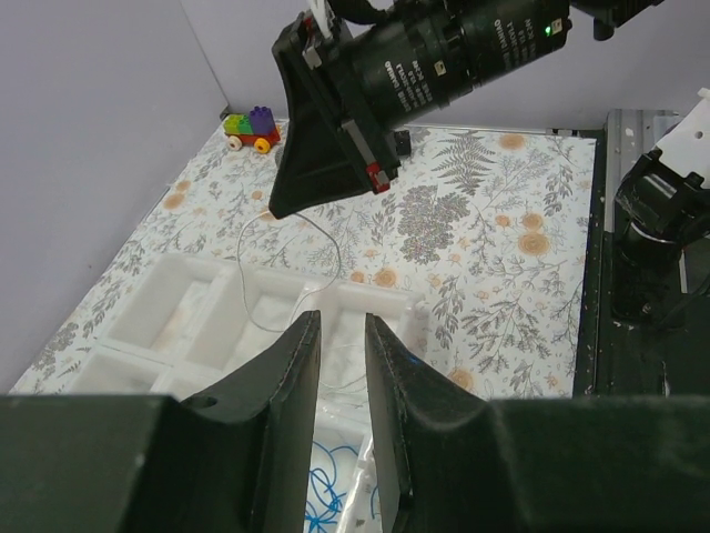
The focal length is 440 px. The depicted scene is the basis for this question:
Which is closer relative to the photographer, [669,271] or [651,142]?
[669,271]

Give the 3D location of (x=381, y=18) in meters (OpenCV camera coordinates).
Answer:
(0.019, -0.134, 0.230)

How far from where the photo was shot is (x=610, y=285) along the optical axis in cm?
52.1

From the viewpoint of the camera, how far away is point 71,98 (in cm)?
64.1

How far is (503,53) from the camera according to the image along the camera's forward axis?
0.22m

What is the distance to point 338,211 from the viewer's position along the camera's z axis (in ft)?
2.26

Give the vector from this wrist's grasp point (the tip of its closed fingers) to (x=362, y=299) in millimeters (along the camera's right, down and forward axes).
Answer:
(21, 18, 396)

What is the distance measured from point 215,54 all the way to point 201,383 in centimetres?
68.4

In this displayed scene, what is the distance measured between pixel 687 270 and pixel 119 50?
87.4cm

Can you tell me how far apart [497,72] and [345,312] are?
38.5cm

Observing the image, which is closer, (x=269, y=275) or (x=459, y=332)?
(x=459, y=332)

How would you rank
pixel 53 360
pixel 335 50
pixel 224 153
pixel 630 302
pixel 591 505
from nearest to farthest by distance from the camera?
pixel 591 505, pixel 335 50, pixel 630 302, pixel 53 360, pixel 224 153

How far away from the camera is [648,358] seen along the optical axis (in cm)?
46.5

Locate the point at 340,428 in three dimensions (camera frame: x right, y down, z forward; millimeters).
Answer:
(-6, 149, 412)

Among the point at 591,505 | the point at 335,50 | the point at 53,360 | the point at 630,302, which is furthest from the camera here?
the point at 53,360

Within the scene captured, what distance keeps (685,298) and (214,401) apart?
58.3 centimetres

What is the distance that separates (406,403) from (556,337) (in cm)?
48.8

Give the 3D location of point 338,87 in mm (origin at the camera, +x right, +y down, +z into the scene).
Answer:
(-4, -95, 224)

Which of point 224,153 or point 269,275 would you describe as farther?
point 224,153

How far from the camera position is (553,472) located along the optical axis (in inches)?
1.19

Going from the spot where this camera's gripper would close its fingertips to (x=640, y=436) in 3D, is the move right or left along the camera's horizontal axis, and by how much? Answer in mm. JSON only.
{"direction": "right", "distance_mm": 23}

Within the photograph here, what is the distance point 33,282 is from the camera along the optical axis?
632 millimetres

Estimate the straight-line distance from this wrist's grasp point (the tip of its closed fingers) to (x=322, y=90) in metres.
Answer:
0.14

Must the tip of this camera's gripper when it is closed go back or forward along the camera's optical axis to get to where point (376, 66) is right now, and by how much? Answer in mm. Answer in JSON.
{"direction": "forward", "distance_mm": 80}

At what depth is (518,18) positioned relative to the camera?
8.24 inches

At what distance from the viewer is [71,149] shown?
653 mm

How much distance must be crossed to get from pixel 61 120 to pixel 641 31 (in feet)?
2.75
